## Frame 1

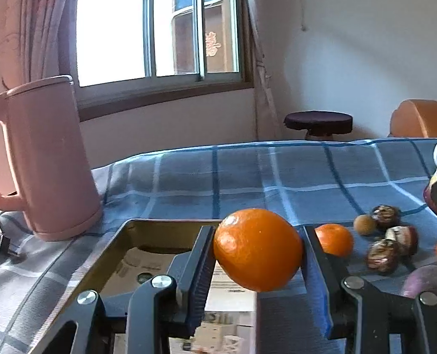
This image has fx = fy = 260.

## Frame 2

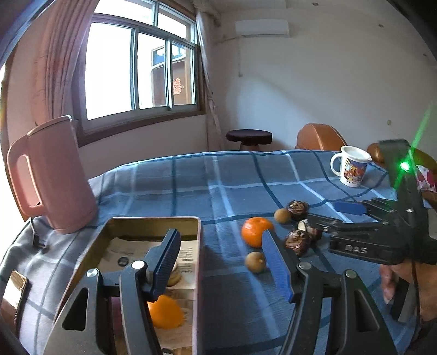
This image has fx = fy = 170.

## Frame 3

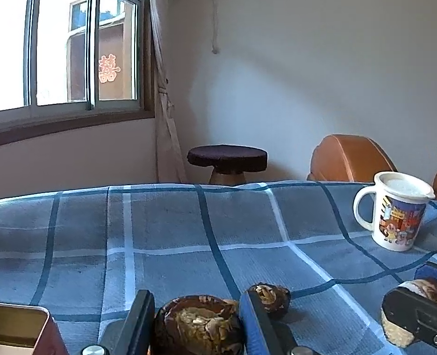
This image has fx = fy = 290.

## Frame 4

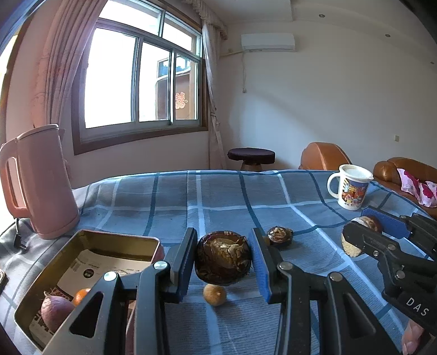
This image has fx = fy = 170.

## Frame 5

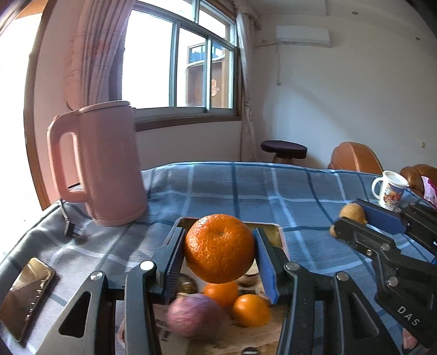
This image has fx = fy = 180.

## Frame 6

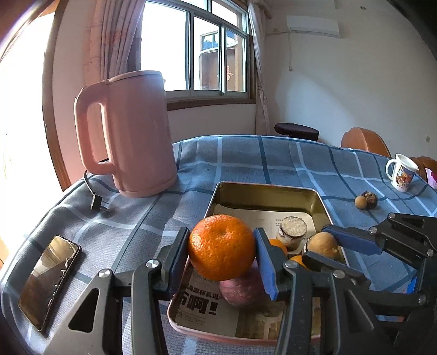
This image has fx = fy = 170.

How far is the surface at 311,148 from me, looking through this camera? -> About 15.6 inches.
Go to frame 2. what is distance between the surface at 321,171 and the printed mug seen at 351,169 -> About 3.8 inches.
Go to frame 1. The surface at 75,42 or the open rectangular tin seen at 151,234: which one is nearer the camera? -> The open rectangular tin seen at 151,234.
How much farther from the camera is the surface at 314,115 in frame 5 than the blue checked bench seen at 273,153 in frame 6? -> 69.4 inches.
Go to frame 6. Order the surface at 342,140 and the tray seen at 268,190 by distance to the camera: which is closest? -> The tray seen at 268,190.
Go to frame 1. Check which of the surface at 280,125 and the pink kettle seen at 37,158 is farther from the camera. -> The surface at 280,125.
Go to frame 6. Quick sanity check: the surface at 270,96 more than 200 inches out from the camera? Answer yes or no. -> No.
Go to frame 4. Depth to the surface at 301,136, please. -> About 88.6 inches.
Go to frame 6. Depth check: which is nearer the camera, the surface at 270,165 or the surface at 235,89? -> The surface at 270,165.
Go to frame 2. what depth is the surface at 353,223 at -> About 5.1 inches.
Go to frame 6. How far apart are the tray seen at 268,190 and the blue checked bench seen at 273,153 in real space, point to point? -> About 7.3 inches.
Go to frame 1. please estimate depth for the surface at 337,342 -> About 6.1 inches.
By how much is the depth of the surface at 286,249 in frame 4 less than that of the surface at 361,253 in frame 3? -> 4.5 inches.
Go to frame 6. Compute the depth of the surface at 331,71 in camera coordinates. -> About 61.4 inches.
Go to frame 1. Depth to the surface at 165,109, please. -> About 59.5 inches.
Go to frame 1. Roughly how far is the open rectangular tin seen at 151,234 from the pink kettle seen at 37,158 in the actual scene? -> About 7.8 inches.
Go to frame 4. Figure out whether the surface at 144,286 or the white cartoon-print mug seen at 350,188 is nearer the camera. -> The surface at 144,286.
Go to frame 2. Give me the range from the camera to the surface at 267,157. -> About 17.1 inches.
